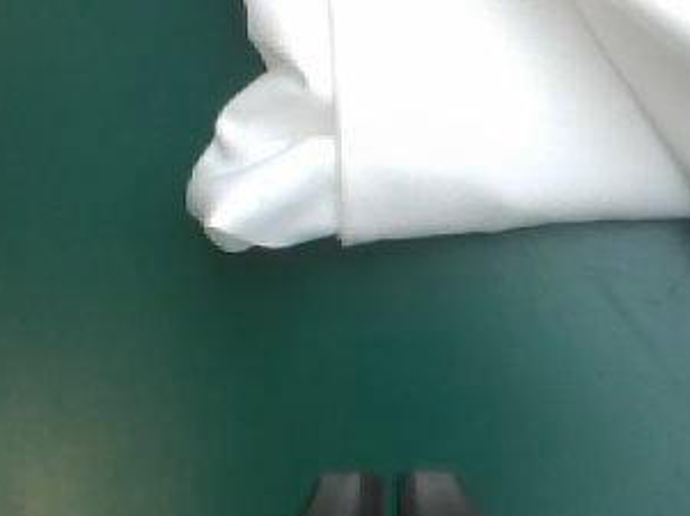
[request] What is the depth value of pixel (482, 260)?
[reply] 28.3 cm
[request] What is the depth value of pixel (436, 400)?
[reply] 28.4 cm
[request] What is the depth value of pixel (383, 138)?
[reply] 28.2 cm
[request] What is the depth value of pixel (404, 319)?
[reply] 28.5 cm
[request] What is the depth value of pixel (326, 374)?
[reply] 28.7 cm
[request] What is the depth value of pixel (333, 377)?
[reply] 28.7 cm
